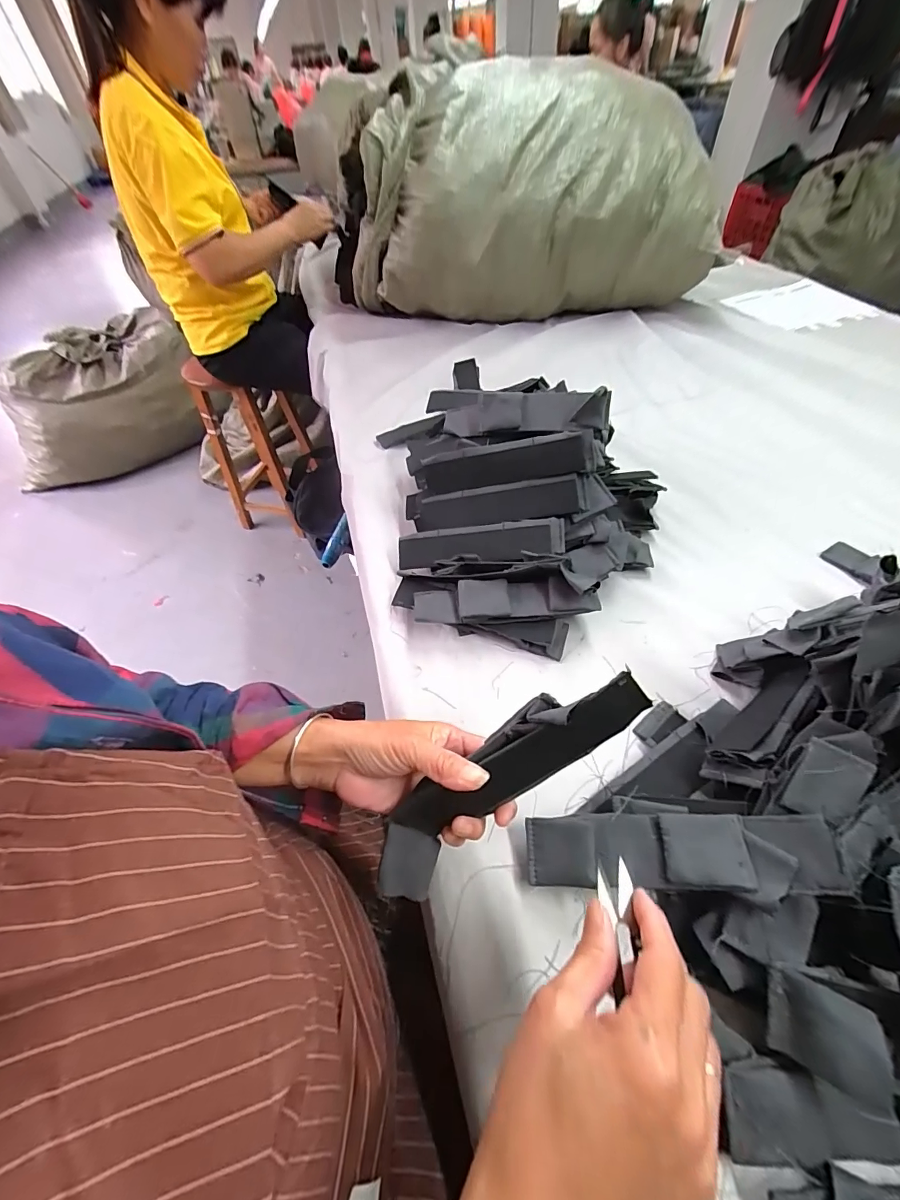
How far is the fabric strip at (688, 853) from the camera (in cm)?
31.1
